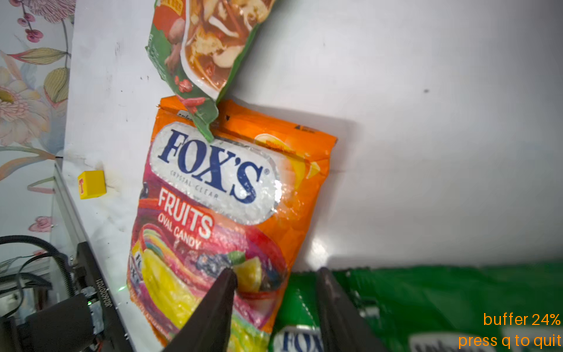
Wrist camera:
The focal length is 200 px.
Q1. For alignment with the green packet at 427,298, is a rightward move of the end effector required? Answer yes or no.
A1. Yes.

